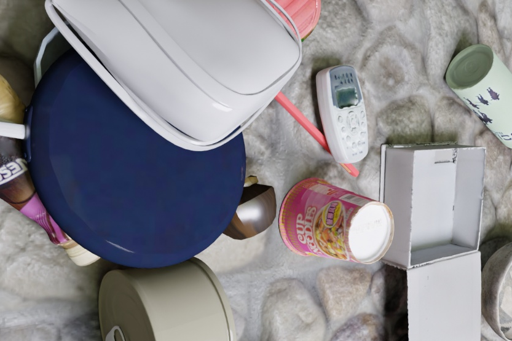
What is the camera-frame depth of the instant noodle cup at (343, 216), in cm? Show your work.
Opposite edges: (278, 221), (393, 221)
Real size across the line of sight ≈ 13.3 cm
Size in pixels = 393 − 278 = 115 px
Focal length ≈ 560 px
Distance from the camera = focal length × real size ÷ size in pixels = 560 × 13.3 ÷ 115 = 64.8 cm
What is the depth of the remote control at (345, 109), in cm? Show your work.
Opposite edges: (333, 66), (352, 163)
Real size across the line of sight ≈ 11.6 cm
Size in pixels = √((352 − 333)² + (163 − 66)²) = 99 px
Distance from the camera = focal length × real size ÷ size in pixels = 560 × 11.6 ÷ 99 = 65.6 cm
